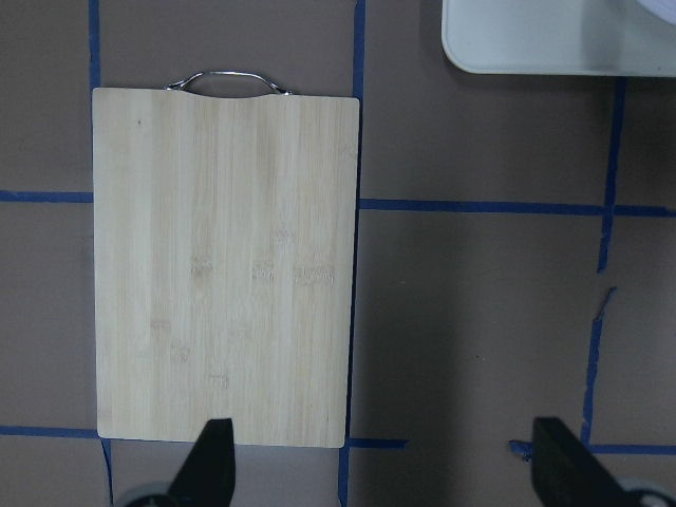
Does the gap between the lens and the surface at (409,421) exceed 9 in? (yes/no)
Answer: yes
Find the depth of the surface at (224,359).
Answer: 18 in
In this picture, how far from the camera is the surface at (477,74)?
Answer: 17 in
